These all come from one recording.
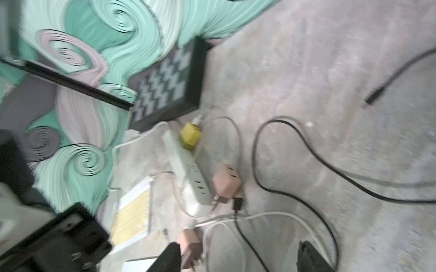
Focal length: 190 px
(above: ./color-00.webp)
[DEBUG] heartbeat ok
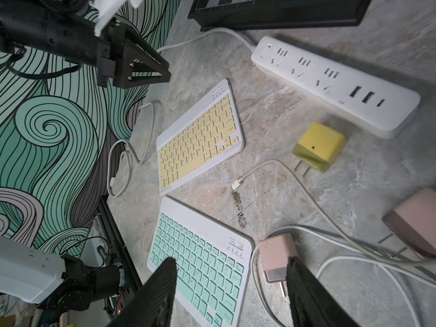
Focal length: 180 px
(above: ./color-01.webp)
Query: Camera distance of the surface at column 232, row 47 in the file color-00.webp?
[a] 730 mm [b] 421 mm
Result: b
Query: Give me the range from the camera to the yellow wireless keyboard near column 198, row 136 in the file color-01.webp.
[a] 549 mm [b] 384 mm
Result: b
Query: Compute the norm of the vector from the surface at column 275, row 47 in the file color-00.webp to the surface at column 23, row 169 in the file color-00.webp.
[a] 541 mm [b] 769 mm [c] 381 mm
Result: c
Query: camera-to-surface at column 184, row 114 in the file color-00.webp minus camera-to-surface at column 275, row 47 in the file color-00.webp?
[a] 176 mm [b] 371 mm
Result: a
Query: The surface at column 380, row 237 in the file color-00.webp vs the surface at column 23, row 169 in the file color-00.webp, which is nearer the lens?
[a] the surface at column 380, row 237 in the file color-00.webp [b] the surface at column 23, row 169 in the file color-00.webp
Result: a
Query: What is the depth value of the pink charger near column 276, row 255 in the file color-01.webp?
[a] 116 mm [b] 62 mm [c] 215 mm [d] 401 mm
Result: c
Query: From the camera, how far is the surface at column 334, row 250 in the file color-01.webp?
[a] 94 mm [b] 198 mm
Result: b
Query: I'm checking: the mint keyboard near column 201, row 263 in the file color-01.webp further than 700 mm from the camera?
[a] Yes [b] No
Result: b
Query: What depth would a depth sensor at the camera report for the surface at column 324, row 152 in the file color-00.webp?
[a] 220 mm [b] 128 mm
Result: a
